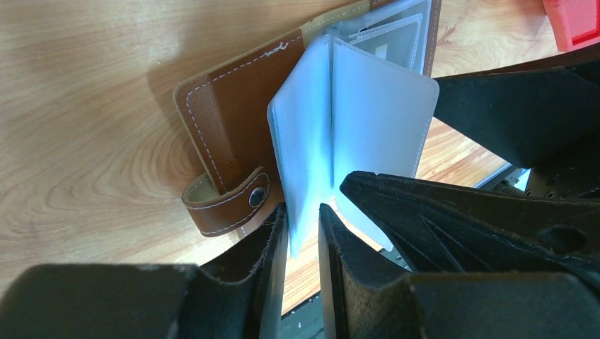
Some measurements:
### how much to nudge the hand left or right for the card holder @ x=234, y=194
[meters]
left: 0.026 m

